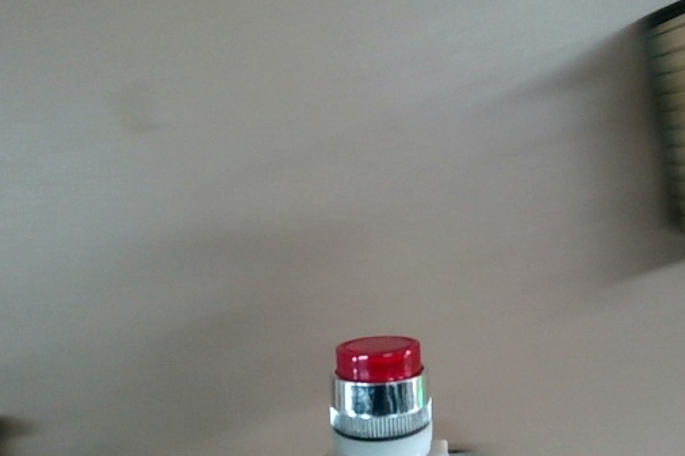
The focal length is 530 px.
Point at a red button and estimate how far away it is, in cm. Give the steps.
Pixel: (385, 357)
Edges: (337, 359), (420, 359)
Span in pixels = 420 - 337 = 83 px
Physical span ≈ 2.5 cm
Distance from the camera = focal length · physical span / span in pixels = 530 · 2.5 / 83 = 16.0 cm
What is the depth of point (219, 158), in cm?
36.3
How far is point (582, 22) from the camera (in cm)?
36.6
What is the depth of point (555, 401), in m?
0.448
